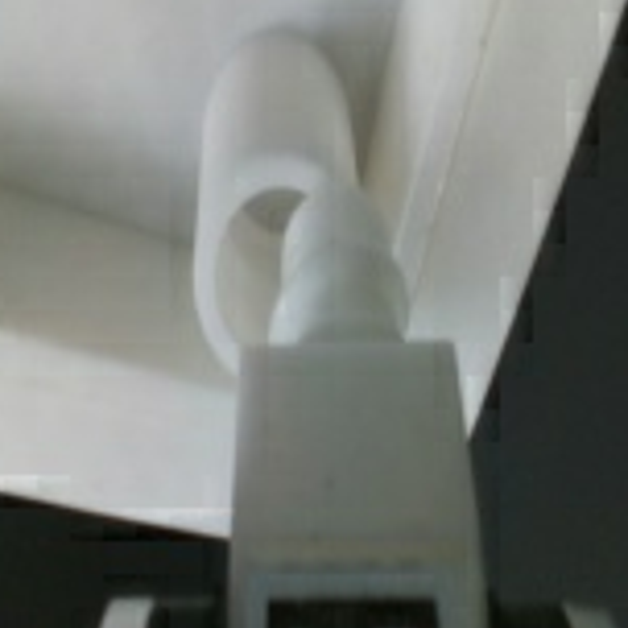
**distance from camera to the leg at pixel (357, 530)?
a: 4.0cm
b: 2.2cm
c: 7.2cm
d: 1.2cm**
c

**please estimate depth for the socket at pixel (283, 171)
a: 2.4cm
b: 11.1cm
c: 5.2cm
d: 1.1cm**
b

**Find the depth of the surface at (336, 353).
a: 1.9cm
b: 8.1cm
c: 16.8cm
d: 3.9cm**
b

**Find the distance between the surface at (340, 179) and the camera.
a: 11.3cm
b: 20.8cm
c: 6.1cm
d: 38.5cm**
a

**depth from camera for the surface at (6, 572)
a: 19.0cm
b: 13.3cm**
a

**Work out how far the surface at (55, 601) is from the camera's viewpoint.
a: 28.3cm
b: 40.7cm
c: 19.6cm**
c

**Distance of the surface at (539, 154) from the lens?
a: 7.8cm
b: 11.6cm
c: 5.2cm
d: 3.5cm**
b

